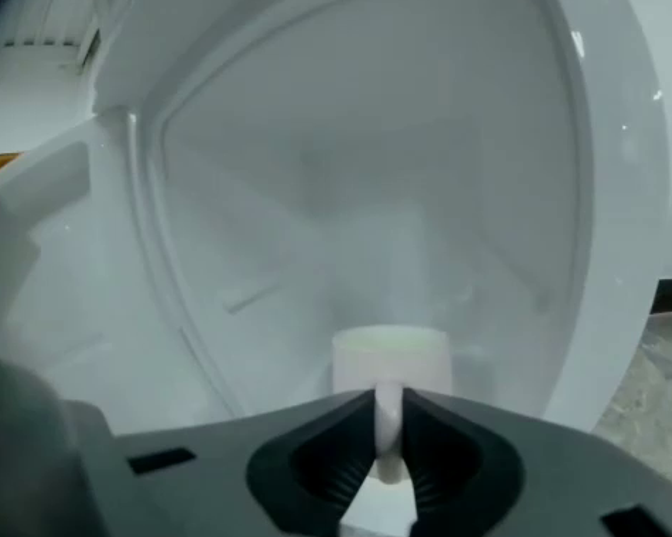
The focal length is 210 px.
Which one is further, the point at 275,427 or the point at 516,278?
the point at 516,278

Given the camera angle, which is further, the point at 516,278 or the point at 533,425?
the point at 516,278

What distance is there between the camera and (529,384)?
155 millimetres

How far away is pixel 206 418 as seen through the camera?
17.4 centimetres

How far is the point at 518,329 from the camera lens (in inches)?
6.22

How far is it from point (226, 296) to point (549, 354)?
32.3 centimetres

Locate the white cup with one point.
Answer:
(389, 357)

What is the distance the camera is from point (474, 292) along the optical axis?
16.5cm

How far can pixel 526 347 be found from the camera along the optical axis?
6.15 inches

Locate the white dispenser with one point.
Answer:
(352, 136)

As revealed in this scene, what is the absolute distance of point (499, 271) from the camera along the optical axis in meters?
0.16

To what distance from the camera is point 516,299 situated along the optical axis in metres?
0.16

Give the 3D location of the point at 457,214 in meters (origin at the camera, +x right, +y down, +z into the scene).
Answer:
(0.096, -0.046, 0.153)

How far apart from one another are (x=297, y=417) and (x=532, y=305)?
224 mm

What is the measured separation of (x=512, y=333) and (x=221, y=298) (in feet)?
0.87

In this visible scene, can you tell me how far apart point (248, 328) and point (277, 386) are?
0.197ft

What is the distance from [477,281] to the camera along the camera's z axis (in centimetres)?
16.3

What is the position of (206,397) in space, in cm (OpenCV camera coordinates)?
(-12.2, 11.2, 16.8)

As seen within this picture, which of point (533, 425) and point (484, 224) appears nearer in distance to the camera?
point (533, 425)
